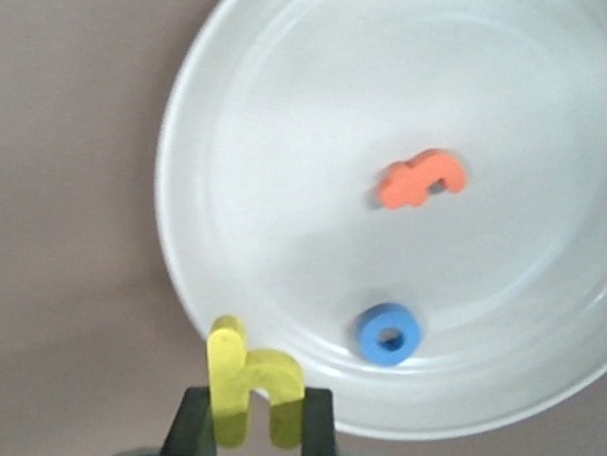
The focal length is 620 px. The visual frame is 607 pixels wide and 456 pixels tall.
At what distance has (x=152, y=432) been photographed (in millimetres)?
259

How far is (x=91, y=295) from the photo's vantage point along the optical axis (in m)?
0.23

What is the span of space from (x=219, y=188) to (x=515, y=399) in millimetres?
146

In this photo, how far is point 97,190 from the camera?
0.22 m

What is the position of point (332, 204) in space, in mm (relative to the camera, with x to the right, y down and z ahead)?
(10, -9, 226)

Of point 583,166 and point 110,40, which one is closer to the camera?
point 110,40

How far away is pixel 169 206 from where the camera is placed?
0.656 feet

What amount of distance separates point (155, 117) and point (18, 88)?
0.05 m

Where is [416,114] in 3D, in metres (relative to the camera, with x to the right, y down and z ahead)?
(0.040, -0.040, 0.218)

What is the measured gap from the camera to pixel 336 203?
0.742 ft

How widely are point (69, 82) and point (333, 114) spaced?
90 mm

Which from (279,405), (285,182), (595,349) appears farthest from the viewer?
(595,349)

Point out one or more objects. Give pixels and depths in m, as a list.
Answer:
- beige plate (585,8): 0.204 m

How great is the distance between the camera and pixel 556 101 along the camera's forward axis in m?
0.22

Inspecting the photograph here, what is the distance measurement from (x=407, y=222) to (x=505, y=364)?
75 millimetres

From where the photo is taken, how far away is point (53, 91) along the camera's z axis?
0.20 metres

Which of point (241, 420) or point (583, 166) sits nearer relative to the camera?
point (241, 420)

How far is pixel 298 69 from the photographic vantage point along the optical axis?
20.6 centimetres
